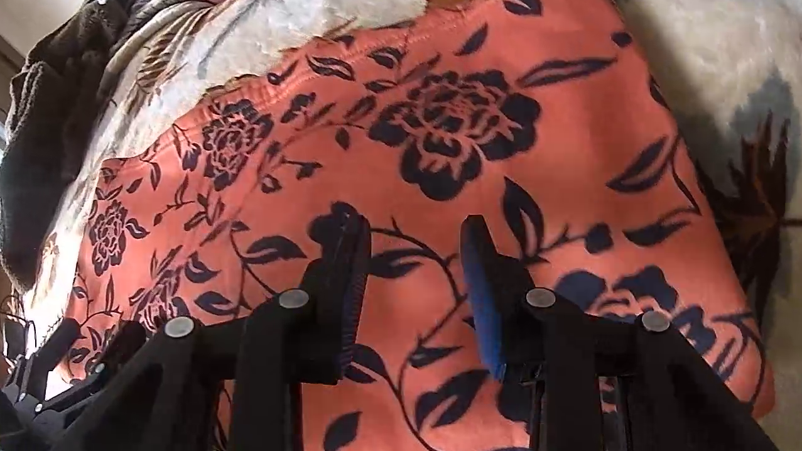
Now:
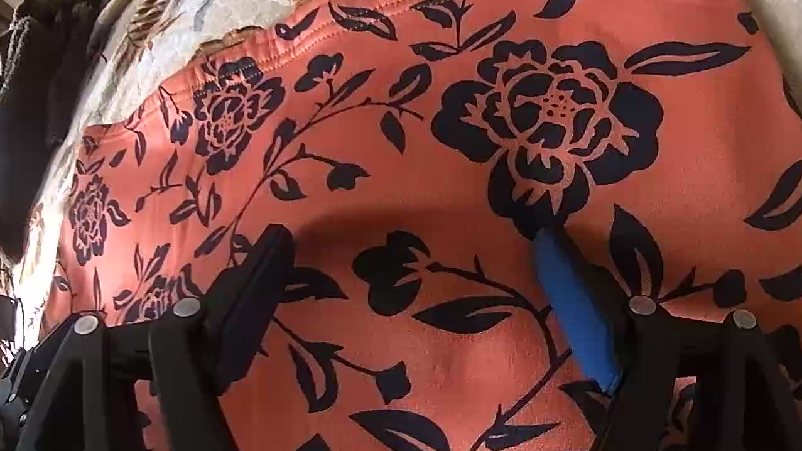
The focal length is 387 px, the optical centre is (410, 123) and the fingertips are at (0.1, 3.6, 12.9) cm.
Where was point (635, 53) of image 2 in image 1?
[524, 73]
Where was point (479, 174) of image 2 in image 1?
[395, 154]
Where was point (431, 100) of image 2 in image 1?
[371, 117]
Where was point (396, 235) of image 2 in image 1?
[337, 205]
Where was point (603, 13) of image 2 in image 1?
[503, 47]
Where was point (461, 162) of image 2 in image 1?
[384, 149]
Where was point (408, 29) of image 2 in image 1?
[363, 72]
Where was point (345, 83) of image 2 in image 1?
[317, 114]
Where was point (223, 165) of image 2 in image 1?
[227, 182]
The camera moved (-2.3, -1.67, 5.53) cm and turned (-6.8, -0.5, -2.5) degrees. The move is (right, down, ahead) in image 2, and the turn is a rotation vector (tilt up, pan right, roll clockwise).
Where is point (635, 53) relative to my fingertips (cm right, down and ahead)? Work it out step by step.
Same point in image 1: (524, 73)
Lens distortion: too large to triangulate
Estimated depth ≈ 11.3 cm
Right of the camera ≈ 7.6 cm
Down from the camera ≈ -2.3 cm
Offset = (right, down, depth) − fingertips = (7.6, -2.3, 11.3) − (0.1, 3.6, 12.9) = (7.5, -5.9, -1.6) cm
Is that point where the fingertips would close? no
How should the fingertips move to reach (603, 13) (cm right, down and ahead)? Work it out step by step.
Same point in image 1: (503, 47)
Lens distortion: too large to triangulate
Estimated depth ≈ 12.7 cm
Right of the camera ≈ 7.2 cm
Down from the camera ≈ -4.1 cm
Offset = (right, down, depth) − fingertips = (7.2, -4.1, 12.7) − (0.1, 3.6, 12.9) = (7.1, -7.7, -0.2) cm
Is that point where the fingertips would close? no
